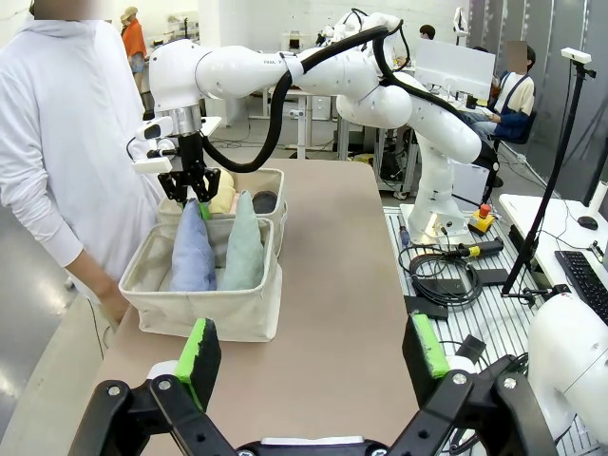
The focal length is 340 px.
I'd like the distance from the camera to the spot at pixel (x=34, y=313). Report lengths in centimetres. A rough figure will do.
163 cm.
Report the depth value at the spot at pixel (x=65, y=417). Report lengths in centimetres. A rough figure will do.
118 cm.
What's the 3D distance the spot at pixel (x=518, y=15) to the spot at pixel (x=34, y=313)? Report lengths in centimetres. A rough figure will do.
589 cm.
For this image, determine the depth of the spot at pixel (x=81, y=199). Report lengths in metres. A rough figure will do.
0.65 m.
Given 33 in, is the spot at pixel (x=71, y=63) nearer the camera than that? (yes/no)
Yes.
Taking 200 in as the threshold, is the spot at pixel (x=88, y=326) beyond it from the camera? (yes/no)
No.
